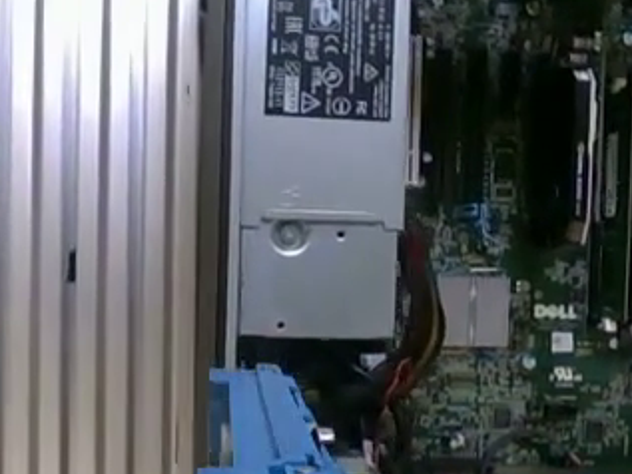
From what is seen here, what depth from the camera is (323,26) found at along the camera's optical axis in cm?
32.7

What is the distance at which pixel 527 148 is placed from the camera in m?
0.501

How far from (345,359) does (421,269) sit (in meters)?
0.059

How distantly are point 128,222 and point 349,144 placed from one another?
0.200m

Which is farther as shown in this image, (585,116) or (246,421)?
(585,116)

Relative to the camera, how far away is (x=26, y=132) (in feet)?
1.544

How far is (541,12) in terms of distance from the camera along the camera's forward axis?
0.510 metres

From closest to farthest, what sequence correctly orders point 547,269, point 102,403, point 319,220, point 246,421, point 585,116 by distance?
point 246,421 → point 319,220 → point 585,116 → point 102,403 → point 547,269

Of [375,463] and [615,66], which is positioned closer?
[375,463]

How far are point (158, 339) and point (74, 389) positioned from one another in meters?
0.060

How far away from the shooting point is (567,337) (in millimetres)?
498

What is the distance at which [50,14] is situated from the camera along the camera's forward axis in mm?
478

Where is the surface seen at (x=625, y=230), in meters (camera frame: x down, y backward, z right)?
(-0.003, -0.506, 0.184)

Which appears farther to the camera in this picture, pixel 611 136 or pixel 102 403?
pixel 611 136

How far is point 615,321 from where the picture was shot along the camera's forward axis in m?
0.491

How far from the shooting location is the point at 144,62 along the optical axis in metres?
0.488

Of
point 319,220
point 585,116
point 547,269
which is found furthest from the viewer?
point 547,269

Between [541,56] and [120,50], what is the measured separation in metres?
0.251

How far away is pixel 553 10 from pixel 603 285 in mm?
164

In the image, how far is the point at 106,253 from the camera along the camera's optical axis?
474mm

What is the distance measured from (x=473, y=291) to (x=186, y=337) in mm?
174

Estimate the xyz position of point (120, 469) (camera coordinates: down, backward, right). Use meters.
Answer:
(0.142, -0.464, -0.120)

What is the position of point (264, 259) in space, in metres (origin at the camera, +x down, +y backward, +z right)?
(0.009, -0.316, -0.021)
